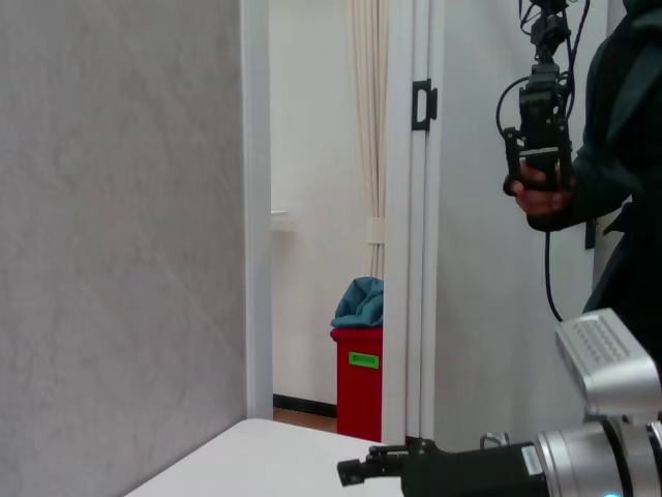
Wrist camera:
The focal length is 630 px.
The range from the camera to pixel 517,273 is 1539mm.
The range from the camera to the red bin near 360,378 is 1821mm.
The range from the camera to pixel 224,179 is 859mm.
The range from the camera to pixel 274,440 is 777mm.
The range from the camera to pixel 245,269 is 910mm.
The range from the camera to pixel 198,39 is 798mm.
